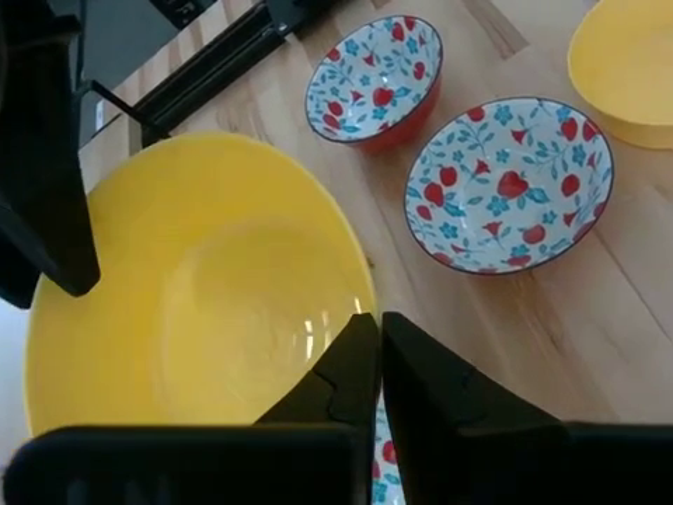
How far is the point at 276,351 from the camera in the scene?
151 millimetres

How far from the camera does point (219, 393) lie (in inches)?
6.10

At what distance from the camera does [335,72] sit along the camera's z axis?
1.321ft

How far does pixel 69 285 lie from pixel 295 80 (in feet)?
1.366

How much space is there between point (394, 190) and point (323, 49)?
0.217 meters

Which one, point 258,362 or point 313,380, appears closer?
point 313,380

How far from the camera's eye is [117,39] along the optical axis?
9.536 ft

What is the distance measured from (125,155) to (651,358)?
36.1cm

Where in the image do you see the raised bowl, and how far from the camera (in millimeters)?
(191, 286), 163 millimeters

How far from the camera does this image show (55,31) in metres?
0.122

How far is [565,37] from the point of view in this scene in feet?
1.146

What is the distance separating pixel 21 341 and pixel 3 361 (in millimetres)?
20

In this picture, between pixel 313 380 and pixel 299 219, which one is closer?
pixel 313 380

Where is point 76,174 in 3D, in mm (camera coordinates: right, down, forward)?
(-80, -24, 140)

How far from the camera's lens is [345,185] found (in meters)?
0.407

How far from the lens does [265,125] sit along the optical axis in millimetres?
499

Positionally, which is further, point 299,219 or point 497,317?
point 497,317

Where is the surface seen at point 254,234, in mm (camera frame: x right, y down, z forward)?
(-28, -6, 153)
